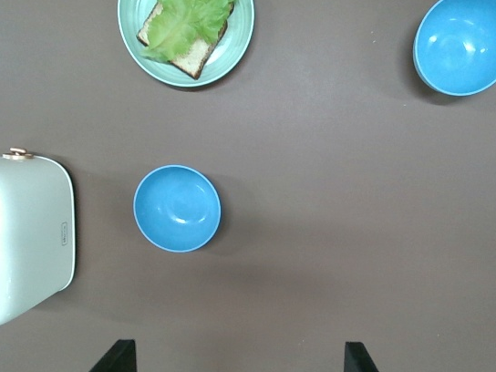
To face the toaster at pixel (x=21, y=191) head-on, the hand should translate 316 mm left and 68 mm up.
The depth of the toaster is 469 mm.
